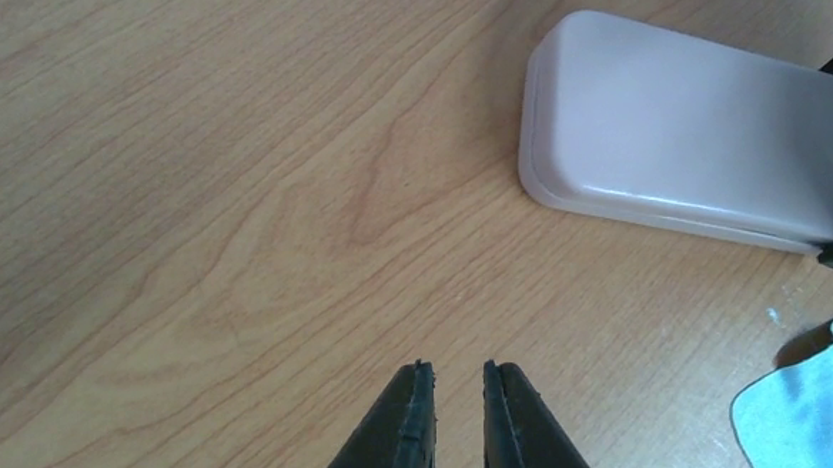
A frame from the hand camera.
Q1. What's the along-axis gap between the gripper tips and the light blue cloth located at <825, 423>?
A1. Around 3.6 inches.

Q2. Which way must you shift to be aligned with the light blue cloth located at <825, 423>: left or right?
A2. Right.

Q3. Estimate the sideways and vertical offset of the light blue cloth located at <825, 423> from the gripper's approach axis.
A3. Right 5.7 inches; down 4.0 inches.

